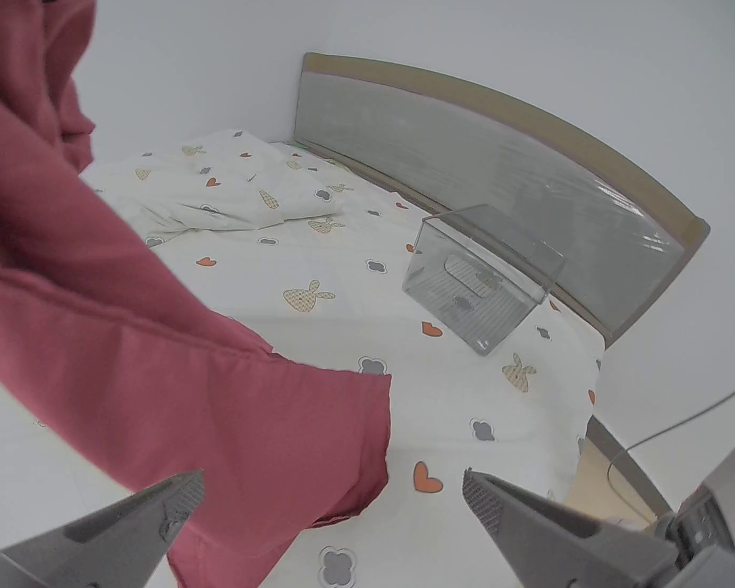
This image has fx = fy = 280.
Query: Where along the depth axis is point (466, 267), counting from the camera?
A: 92 cm
B: 43 cm
C: 20 cm
D: 195 cm
Result: B
Query: Estimate the real-world distance between point (509, 441) and point (466, 267).
A: 27 cm
B: 57 cm
Result: A
Query: Depth reading at point (392, 151)?
A: 9 cm
B: 44 cm
C: 94 cm
D: 20 cm
Result: C
Query: Which sits further from the lens, point (415, 132) or point (483, 442)?
A: point (415, 132)
B: point (483, 442)
Result: A
Query: Please report the distance between the lens and point (561, 240).
A: 48 cm
B: 24 cm
C: 34 cm
D: 68 cm
Result: D
Query: Would you say point (356, 176) is behind point (509, 441), depth-wise, from the camera's view?
A: Yes
B: No
Result: A
Query: Distance, point (356, 176) to point (561, 240)?
A: 122 cm
B: 42 cm
C: 71 cm
Result: C
